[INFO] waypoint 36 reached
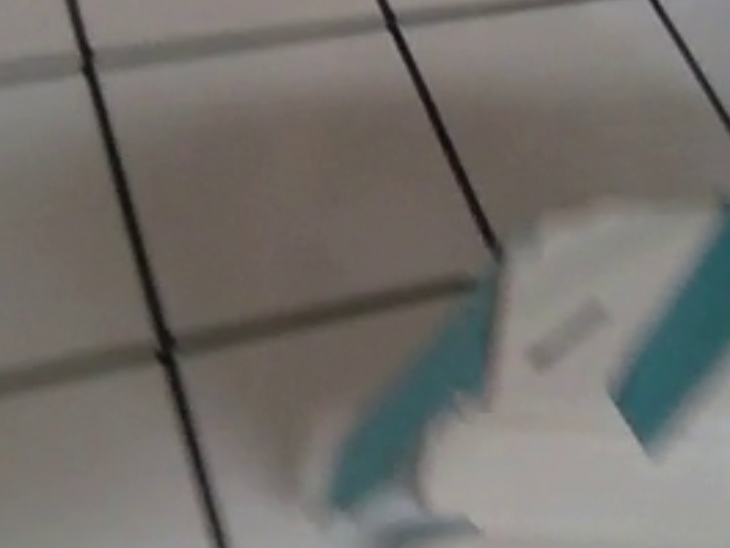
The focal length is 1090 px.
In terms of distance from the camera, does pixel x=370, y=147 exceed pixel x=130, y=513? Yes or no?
yes
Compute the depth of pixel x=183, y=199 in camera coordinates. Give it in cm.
31.1
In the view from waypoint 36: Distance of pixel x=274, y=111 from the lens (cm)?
33.3
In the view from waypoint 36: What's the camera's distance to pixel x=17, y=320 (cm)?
28.3
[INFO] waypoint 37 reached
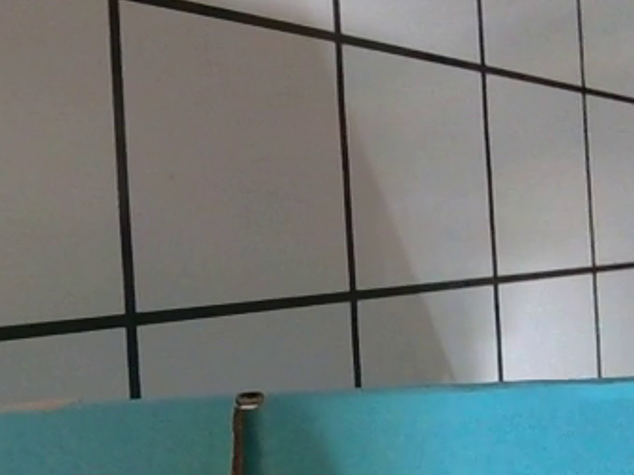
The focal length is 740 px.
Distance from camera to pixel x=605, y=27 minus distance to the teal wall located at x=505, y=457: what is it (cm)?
34.1
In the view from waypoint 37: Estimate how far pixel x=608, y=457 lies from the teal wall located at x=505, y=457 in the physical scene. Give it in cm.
3.6
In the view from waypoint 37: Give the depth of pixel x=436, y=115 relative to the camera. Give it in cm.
33.5
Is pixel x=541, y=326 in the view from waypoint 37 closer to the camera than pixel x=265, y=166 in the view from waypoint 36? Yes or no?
no
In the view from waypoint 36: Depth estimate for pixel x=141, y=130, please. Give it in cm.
32.1
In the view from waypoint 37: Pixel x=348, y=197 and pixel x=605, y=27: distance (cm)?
25.2
